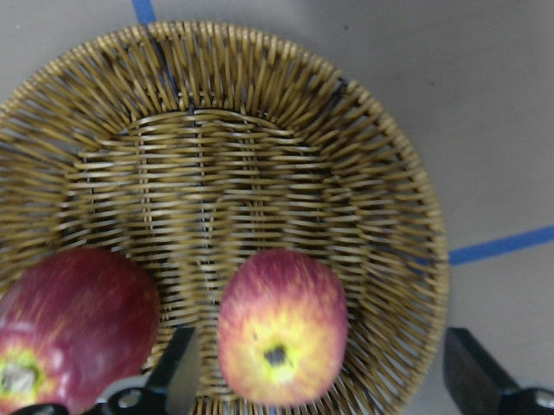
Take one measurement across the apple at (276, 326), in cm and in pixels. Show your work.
Physical span ≈ 5.8 cm
Endpoints: (218, 322), (346, 332)
Apparent span = √((346 - 218)² + (332 - 322)²) = 128 px
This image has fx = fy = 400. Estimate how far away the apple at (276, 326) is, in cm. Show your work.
Distance from the camera = focal length × physical span / apparent span = 400 × 5.8 / 128 = 18.1 cm
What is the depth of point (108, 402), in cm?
10.2
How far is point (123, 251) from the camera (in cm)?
23.4
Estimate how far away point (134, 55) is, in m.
0.186
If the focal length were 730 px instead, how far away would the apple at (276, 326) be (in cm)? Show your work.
Distance from the camera = focal length × physical span / apparent span = 730 × 5.8 / 128 = 33.1 cm
